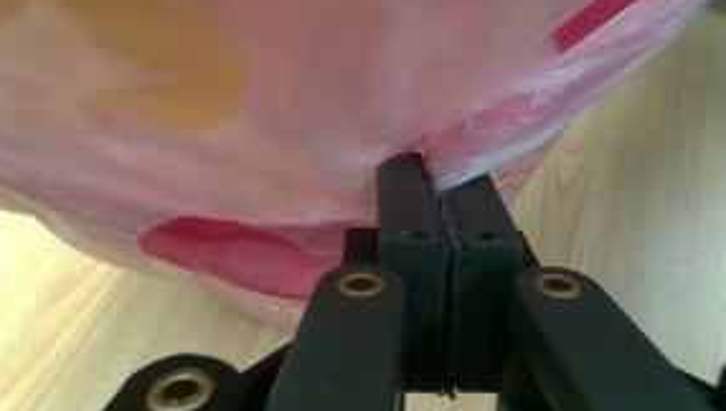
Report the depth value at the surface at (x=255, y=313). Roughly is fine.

Looking through the camera, the surface at (x=255, y=313) is about 27 centimeters away.

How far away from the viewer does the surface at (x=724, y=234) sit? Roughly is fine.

The distance from the camera to the surface at (x=724, y=234) is 28 centimeters.

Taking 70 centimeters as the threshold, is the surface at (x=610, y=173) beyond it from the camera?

no

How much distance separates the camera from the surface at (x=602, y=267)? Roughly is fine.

The range from the camera to the surface at (x=602, y=267) is 28 centimeters.

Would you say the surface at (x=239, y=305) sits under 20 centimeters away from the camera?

no

